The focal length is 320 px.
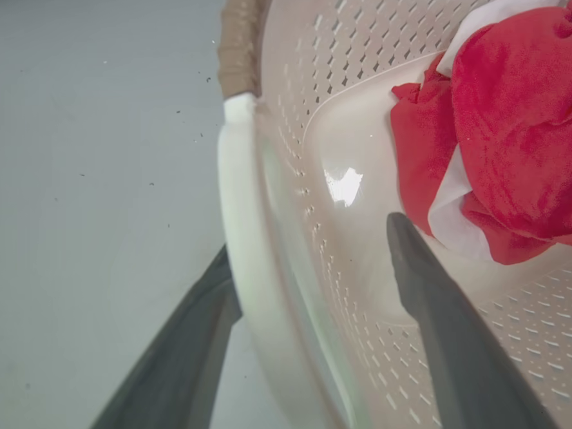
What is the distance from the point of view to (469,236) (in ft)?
0.74

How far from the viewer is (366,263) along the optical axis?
0.24 m

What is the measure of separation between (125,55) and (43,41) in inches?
2.66

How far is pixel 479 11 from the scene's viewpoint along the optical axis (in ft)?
0.60

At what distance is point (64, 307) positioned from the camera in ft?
0.89

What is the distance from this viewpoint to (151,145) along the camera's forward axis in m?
0.26

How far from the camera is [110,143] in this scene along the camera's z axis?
0.861 ft

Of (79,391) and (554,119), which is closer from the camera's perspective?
(554,119)

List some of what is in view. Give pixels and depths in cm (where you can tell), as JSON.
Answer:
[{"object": "perforated wall", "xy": [567, 342], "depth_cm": 17.4}, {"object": "white loop handle", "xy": [238, 174]}]

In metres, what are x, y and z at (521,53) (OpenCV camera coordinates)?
(0.138, -0.096, 0.162)

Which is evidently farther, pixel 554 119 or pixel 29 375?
pixel 29 375

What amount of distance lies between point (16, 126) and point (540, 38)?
0.38m

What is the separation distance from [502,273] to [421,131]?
13.6 centimetres

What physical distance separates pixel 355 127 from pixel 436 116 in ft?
0.20

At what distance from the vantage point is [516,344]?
0.621 feet

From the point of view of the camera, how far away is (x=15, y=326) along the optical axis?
0.28 m

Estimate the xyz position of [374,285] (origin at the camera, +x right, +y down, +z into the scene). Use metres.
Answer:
(0.069, 0.055, 0.241)
